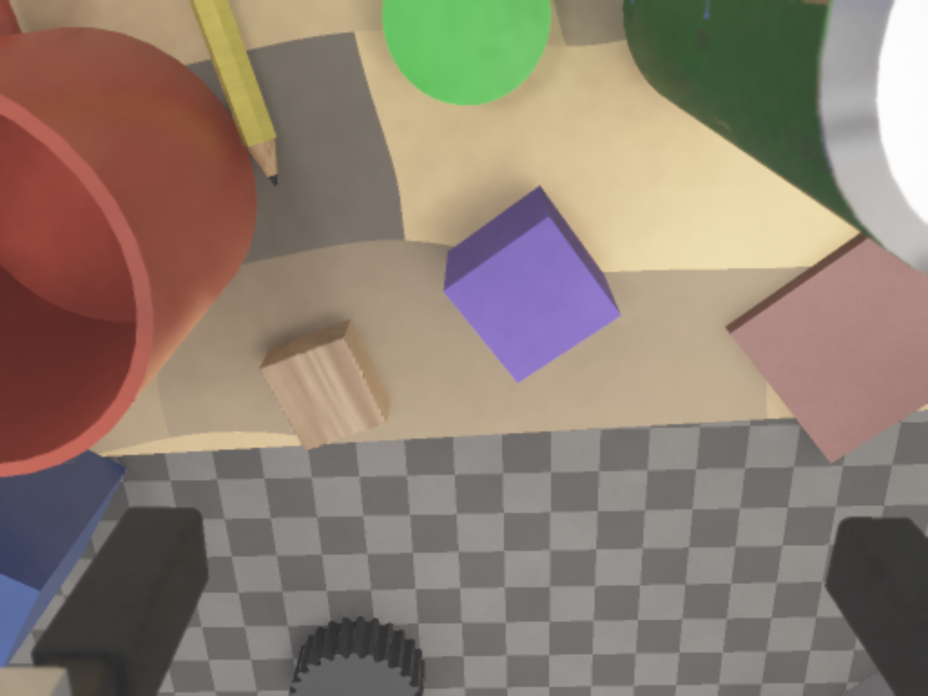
The gear at x=359, y=662 closer than 300mm to the fingertips? Yes or no?
Answer:
Yes.
Do you know how far the fingertips are from the block at x=327, y=385? A rough figure will do. Tell me briefly.
Answer:
Estimated at 124mm.
Operator check: the can at x=807, y=96 left or right of TCP? Tell me briefly.
Answer:
From what I can see, right.
Tell me the gap between the fingertips and the cylinder at x=466, y=46. A rough figure will do. Tell me briefly.
Answer:
117mm from the fingertips.
gripper has to go right for the tile at x=843, y=345? Yes or no?
Answer:
Yes.
How far from the camera would you say the cube at x=528, y=285 is? A rough figure will do. Tell me briefly.
Answer:
198mm from the camera.
Find: distance between gripper tips and point x=584, y=546. A rough figure will do. Tell me briefly.
Answer:
Looks like 162mm.
After going 300mm forward, am I still short of point x=702, y=214? Yes or no?
Answer:
No.
